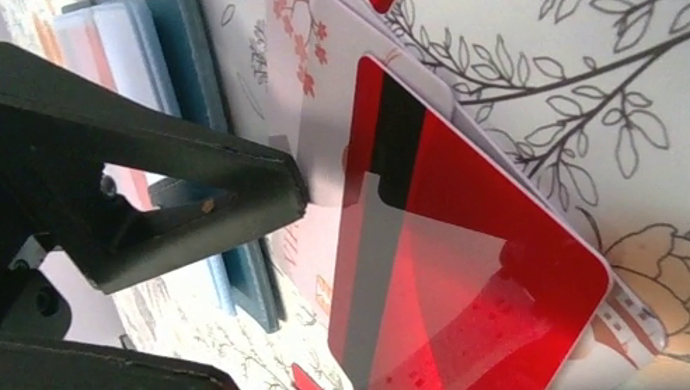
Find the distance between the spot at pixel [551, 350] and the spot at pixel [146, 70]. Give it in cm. 13.4 centimetres
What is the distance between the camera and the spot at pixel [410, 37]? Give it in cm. 9.0 centimetres
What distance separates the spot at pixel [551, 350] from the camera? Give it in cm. 8.2 centimetres
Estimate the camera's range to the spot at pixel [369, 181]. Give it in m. 0.113 metres
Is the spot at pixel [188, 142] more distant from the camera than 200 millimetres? No
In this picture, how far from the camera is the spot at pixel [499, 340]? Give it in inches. 3.6 inches
